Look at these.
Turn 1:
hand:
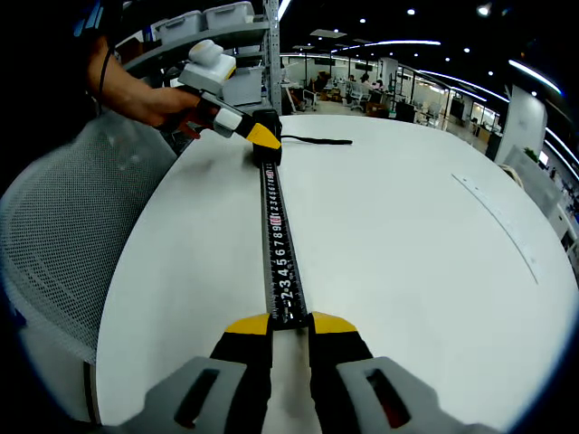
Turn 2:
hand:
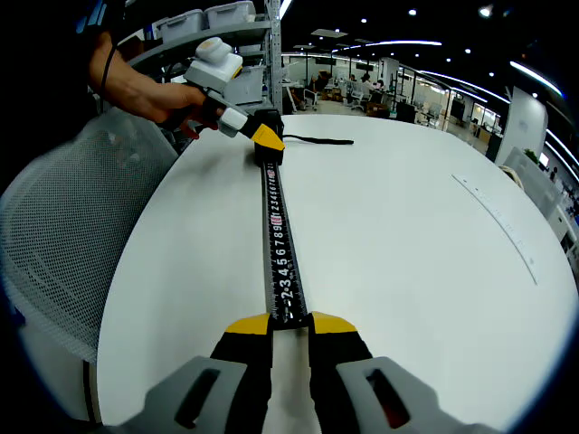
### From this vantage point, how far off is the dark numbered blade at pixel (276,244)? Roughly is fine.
approx. 162 millimetres

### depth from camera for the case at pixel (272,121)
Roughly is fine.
approx. 257 millimetres

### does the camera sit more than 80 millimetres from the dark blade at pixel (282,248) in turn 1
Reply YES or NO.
YES

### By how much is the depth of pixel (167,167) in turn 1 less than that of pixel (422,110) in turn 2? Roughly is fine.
3514 millimetres

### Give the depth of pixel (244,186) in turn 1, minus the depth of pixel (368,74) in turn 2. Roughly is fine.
-3894 millimetres

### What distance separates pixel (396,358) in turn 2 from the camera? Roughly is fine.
approx. 93 millimetres

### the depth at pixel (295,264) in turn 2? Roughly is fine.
approx. 148 millimetres

